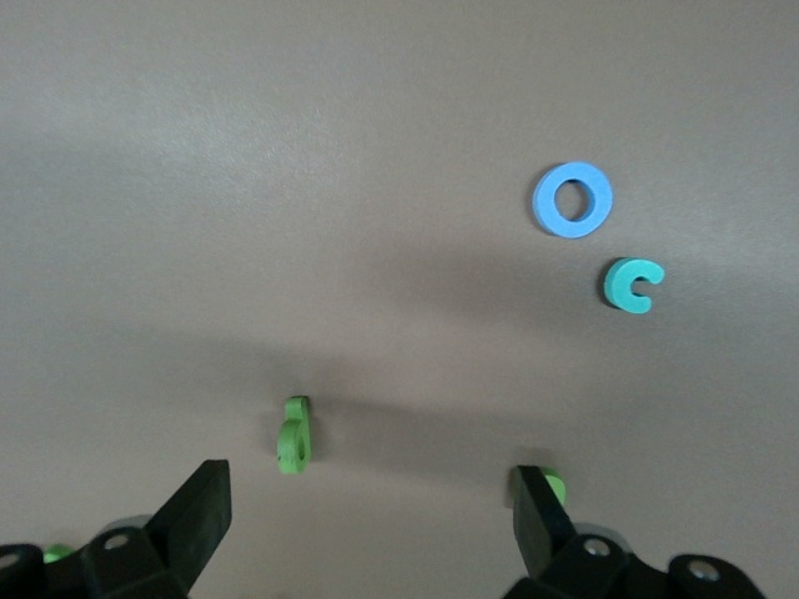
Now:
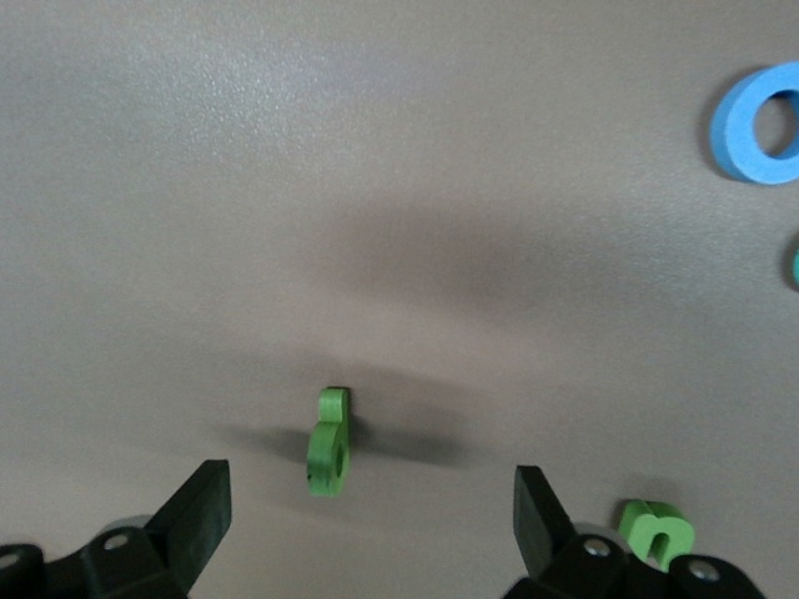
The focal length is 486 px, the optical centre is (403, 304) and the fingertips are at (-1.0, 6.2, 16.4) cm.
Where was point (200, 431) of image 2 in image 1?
[185, 416]
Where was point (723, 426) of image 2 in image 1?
[577, 405]
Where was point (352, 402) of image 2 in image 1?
[311, 404]
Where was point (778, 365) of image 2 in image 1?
[606, 359]
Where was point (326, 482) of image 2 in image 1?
[292, 462]
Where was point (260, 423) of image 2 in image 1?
[236, 410]
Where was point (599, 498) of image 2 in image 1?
[495, 467]
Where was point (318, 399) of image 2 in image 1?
[284, 405]
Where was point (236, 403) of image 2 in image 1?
[219, 397]
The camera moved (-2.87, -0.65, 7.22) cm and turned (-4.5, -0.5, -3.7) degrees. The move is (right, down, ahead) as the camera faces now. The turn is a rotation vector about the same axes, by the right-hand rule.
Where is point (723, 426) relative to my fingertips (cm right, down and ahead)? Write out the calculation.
Match in image 1: (577, 405)
Lens distortion: small
Corrected for the turn = (577, 405) rotated by (4.5, 0.5, 3.7) degrees = (574, 377)
Shift in x = 574 - 723 = -149 px
Pixels from centre = 574 - 403 = 171 px
Depth = (focal length * move right - pixels from centre * move ahead) / shift = (486 * (-2.87) - 171 * 7.22) / (-149) = (-1394.82 - 1234.62) / (-149) = -2629.44 / (-149) = 17.6 cm
Right of the camera = (x - centre x) * depth / focal length = (723 - 403) * 17.6 / 486 = 11.6 cm
Down from the camera = (y - centre y) * depth / focal length = (426 - 304) * 17.6 / 486 = 4.4 cm
Offset = (right, down, depth) - fingertips = (11.6, 4.4, 17.6) - (-1.0, 6.2, 16.4) = (12.6, -1.8, 1.2) cm
Between the fingers? no
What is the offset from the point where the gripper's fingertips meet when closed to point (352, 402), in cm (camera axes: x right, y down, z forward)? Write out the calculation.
Match in image 1: (311, 404)
Lens distortion: small
Corrected for the turn = (311, 404) rotated by (4.5, 0.5, 3.7) degrees = (312, 359)
Shift in y = 359 - 402 = -43 px
Pixels from centre = 359 - 304 = 55 px
Depth = (focal length * move down - pixels from centre * move ahead) / shift = (486 * (-0.65) - 55 * 7.22) / (-43) = (-315.9 - 397.1) / (-43) = -713 / (-43) = 16.6 cm
Right of the camera = (x - centre x) * depth / focal length = (352 - 403) * 16.6 / 486 = -1.7 cm
Down from the camera = (y - centre y) * depth / focal length = (402 - 304) * 16.6 / 486 = 3.3 cm
Offset = (right, down, depth) - fingertips = (-1.7, 3.3, 16.6) - (-1.0, 6.2, 16.4) = (-0.7, -2.9, 0.2) cm
Between the fingers? no
